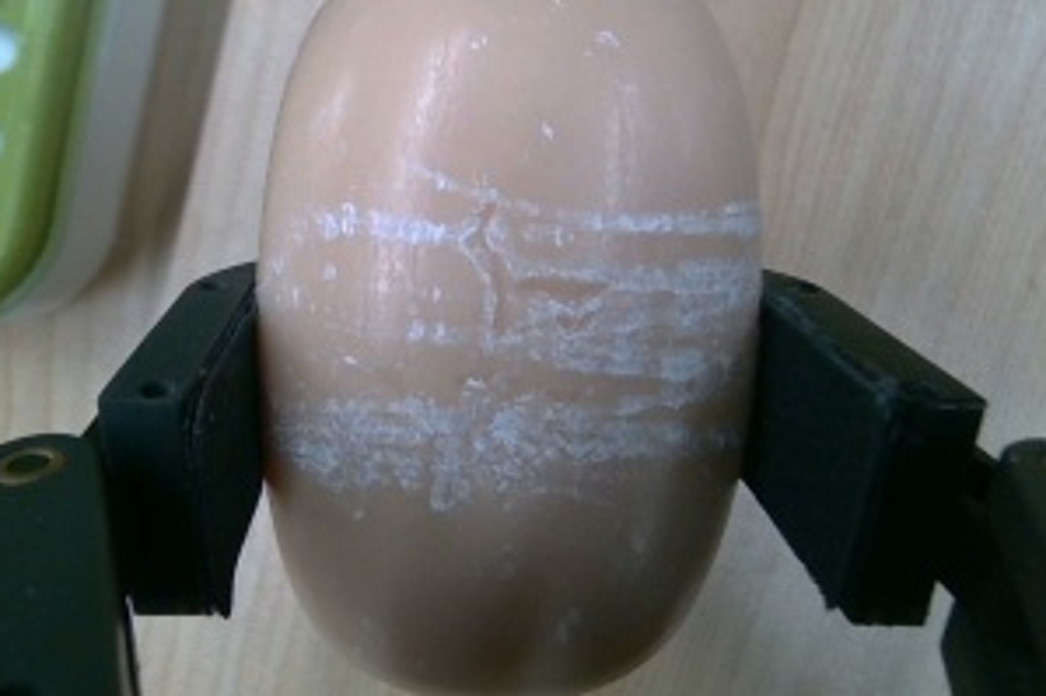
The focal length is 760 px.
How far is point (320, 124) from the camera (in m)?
0.075
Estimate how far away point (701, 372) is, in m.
0.074
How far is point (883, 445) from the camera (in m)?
0.066
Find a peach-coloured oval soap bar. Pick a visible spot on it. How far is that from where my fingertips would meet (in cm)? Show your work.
Where the fingertips would meet: pixel (484, 358), depth ≈ 11.4 cm
Peach-coloured oval soap bar: pixel (509, 239), depth ≈ 6.9 cm
Forward = object depth - fingertip depth = 6.9 - 11.4 = -4.5 cm
Right of the fingertips ≈ -0.1 cm
Down from the fingertips ≈ -1.4 cm
Straight-line distance = √(forward² + right² + down²) = √((-4.5)² + (-0.1)² + (-1.4)²) = 4.7 cm
